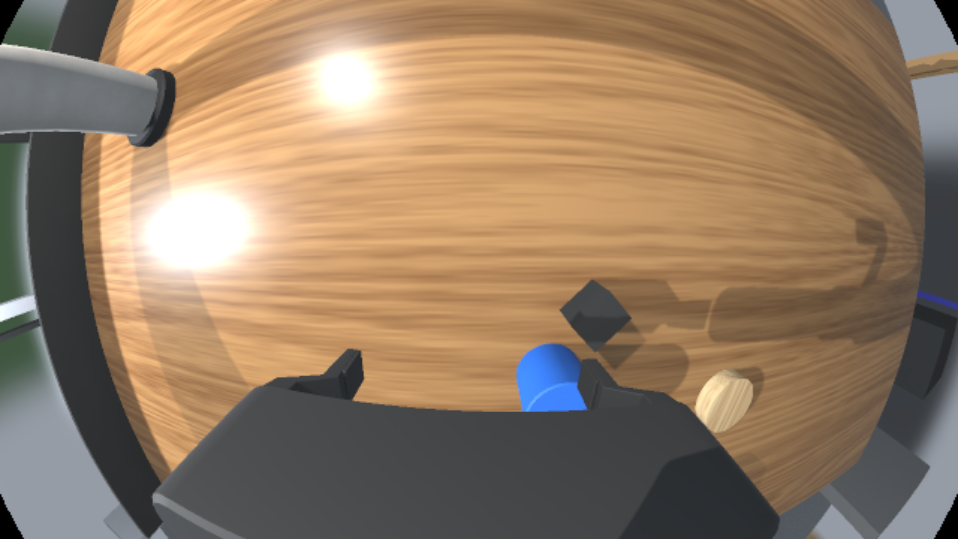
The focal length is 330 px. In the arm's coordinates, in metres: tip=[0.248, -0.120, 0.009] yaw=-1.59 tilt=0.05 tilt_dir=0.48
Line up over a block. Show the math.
Block: at (595, 315)
Spot straight below the gripper: (477, 307)
Error right in the image: about 0.075 m
Error up in the image: about 0.008 m (as if seen from straight overhead; perspective puts the point's pixel below the landing spot)
Image right, in the arm's axes = (cos(yaw), sin(yaw)) = (cos(-1.59), sin(-1.59)) = (-0.019, -1.000)
Image up, in the arm's axes = (-sin(yaw), cos(yaw)) = (1.000, -0.019)
Move = error right * image right + error up * image up = 0.075 * (-0.019, -1.000) + 0.008 * (1.000, -0.019) = (0.007, -0.075) m
New position = tip + move = (0.248, -0.120) + (0.007, -0.075) = (0.255, -0.195) m
Length of the move = sqrt(0.007^2 + (-0.075)^2) = 0.075 m
Lined up to begin with (within 0.02 m)? 0.075 >= 0.02, so no
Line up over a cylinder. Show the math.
Cylinder: at (550, 379)
Spot straight below the gripper: (477, 307)
Error right in the image: about 0.047 m
Error up in the image: about -0.028 m
Image right, in the arm's axes = (cos(yaw), sin(yaw)) = (cos(-1.59), sin(-1.59)) = (-0.019, -1.000)
Image up, in the arm's axes = (-sin(yaw), cos(yaw)) = (1.000, -0.019)
Move = error right * image right + error up * image up = 0.047 * (-0.019, -1.000) + (-0.028) * (1.000, -0.019) = (-0.029, -0.046) m
New position = tip + move = (0.248, -0.120) + (-0.029, -0.046) = (0.219, -0.166) m
Length of the move = sqrt((-0.029)^2 + (-0.046)^2) = 0.054 m
Lined up to begin with (within 0.02 m)? 0.054 >= 0.02, so no
